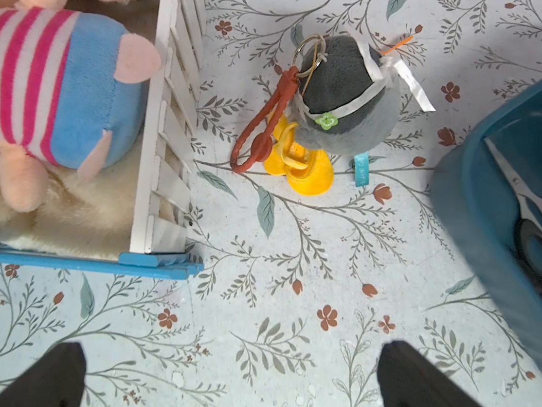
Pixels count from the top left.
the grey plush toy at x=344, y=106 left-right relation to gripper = right
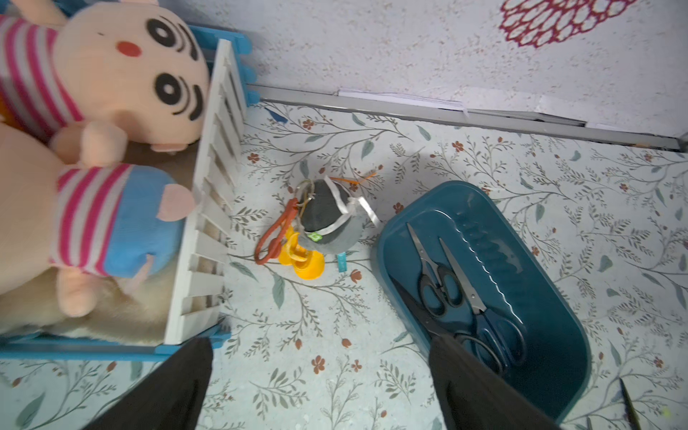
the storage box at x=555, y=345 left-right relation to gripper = right
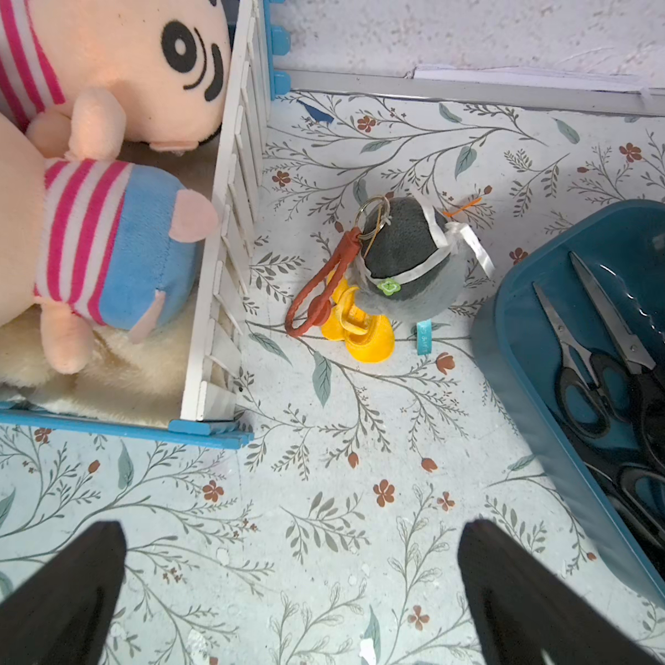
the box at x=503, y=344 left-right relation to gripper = right
